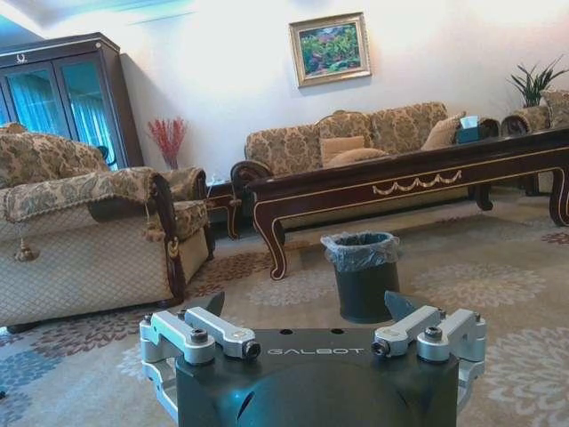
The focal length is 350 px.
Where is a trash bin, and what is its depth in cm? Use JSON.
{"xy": [364, 257], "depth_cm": 113.7}
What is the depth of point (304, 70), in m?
3.739
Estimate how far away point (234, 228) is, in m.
3.117
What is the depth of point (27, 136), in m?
1.755
